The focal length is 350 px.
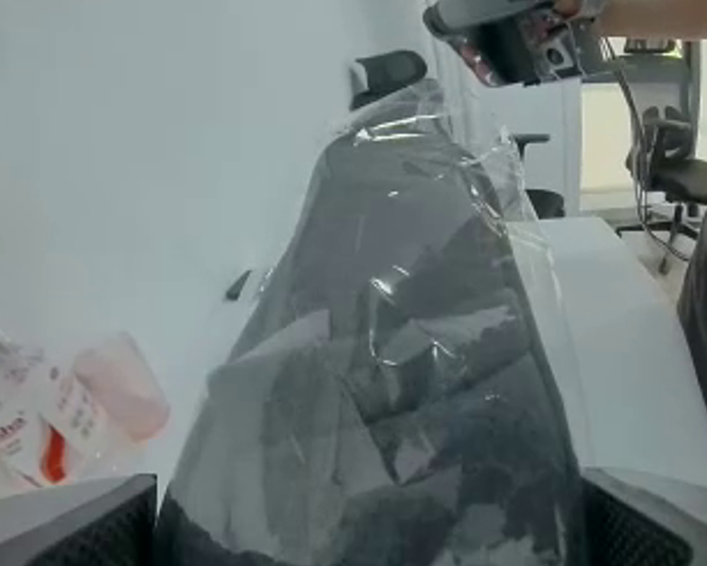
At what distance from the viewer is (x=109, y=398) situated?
0.928 ft

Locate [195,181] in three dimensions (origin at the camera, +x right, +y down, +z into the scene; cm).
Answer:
(-23.0, -15.0, 47.9)

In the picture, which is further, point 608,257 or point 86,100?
point 608,257

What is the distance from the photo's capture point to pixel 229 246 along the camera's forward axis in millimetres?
553

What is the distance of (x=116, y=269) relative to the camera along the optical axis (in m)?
0.348

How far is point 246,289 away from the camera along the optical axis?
1.761 ft

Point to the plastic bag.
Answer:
[412, 195]

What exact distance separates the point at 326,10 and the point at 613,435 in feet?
4.771

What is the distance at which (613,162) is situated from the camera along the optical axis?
1.862 metres

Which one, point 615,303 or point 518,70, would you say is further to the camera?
point 615,303

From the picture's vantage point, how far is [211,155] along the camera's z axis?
51.7 cm

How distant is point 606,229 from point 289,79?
0.761m

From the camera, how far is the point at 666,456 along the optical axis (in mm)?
177

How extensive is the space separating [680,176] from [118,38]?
1.876m

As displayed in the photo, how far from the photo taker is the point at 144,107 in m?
0.388

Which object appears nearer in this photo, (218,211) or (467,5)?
(467,5)

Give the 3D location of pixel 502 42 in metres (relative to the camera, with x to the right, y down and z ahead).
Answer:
(0.126, -0.212, 0.258)

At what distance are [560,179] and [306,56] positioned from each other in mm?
1568
